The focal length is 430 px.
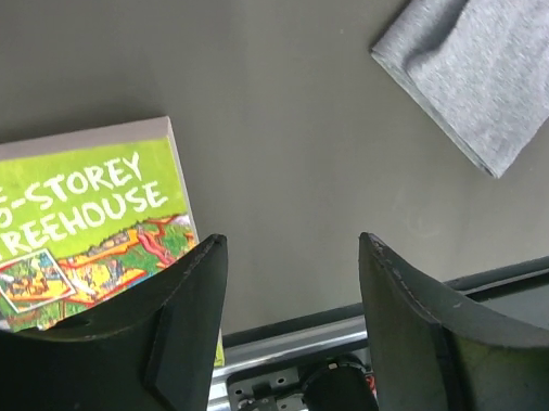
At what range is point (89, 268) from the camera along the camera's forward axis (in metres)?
0.274

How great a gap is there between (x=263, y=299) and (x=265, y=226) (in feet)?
0.244

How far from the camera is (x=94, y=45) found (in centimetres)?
23.0

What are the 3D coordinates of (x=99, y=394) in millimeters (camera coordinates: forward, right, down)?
(59, -24, 25)

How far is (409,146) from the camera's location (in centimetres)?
31.3

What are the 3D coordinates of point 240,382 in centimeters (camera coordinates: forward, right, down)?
(39.4, -3.1, 16.2)

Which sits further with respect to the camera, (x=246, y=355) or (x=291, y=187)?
(x=246, y=355)

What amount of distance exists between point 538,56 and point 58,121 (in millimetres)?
321

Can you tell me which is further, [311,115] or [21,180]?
[311,115]

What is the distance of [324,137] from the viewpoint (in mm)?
293

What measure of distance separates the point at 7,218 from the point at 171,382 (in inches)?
8.14

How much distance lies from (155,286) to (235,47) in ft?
0.611

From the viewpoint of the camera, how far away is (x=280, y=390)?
1.355 feet

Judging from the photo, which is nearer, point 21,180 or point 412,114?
point 21,180

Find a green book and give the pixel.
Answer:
(55, 212)

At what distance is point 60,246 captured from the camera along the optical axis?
10.28 inches

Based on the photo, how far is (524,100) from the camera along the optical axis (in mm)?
300

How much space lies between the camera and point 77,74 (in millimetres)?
236
